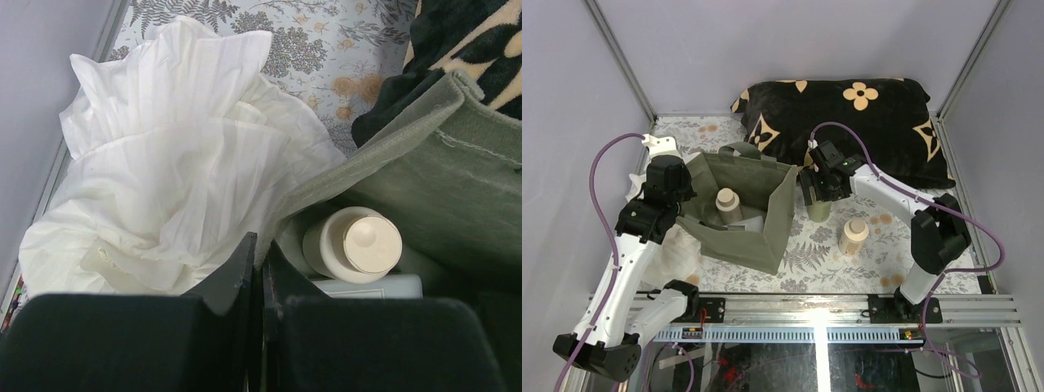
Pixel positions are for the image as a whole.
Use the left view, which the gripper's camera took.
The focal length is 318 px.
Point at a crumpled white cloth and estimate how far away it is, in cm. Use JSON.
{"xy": [164, 163], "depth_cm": 35.5}
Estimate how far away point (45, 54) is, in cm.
39.0
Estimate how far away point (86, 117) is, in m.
0.403
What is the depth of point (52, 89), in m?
0.416
